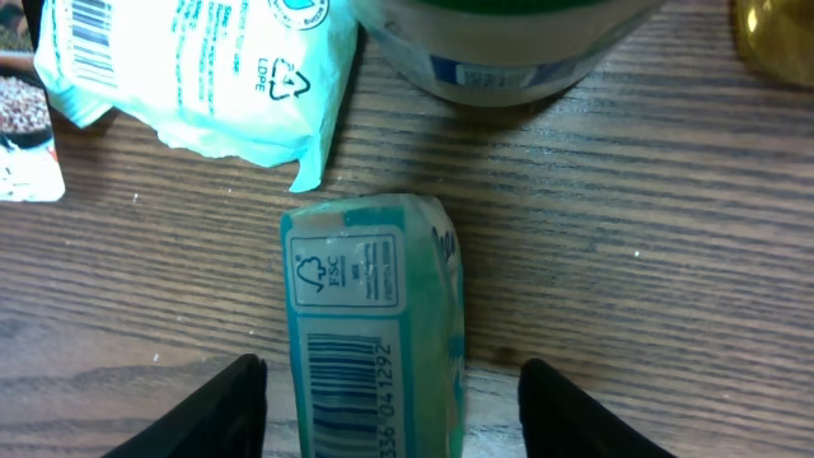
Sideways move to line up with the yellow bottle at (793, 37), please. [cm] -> 8.9cm right
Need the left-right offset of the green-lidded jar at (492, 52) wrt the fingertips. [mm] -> 13mm right
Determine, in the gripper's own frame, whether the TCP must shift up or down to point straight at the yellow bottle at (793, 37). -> Up
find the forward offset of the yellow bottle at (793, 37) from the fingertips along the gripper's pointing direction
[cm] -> Approx. 3.2cm
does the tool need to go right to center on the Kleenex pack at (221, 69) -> No
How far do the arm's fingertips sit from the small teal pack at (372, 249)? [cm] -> Approx. 4.6cm
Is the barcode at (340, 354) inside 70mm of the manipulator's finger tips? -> Yes
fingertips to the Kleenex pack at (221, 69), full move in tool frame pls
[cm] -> 4.1cm left; 6.5cm up; 2.7cm forward
